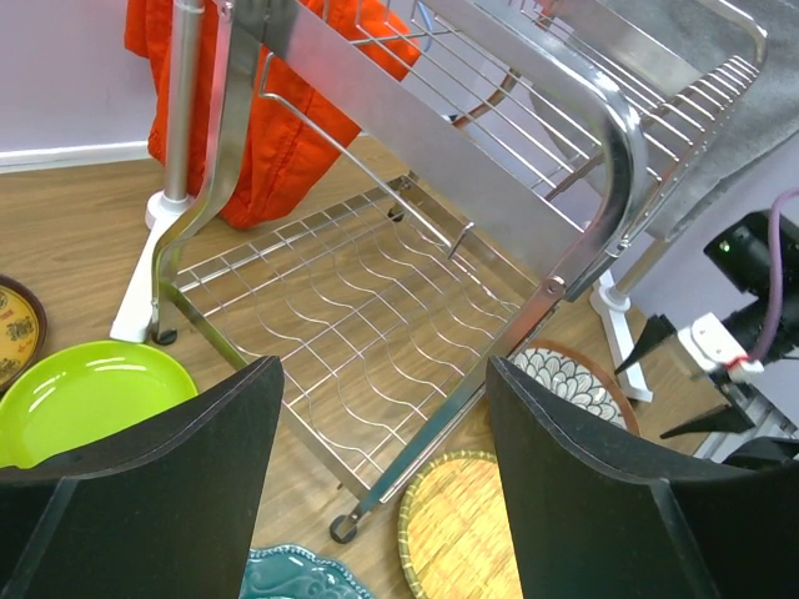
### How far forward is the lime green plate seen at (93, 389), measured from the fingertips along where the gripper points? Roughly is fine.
14 centimetres

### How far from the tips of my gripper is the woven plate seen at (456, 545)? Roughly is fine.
38 centimetres

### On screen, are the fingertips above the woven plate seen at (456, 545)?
yes

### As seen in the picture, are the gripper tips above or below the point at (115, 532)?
above

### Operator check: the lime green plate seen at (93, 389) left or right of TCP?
left

